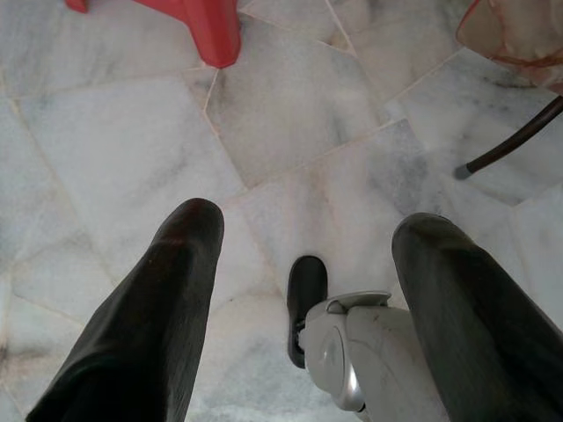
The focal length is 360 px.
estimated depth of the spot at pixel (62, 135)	657 mm
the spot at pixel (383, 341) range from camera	223 mm
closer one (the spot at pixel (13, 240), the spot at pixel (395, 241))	the spot at pixel (395, 241)
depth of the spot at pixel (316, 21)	697 mm
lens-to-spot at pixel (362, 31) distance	700 mm
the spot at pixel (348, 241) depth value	661 mm
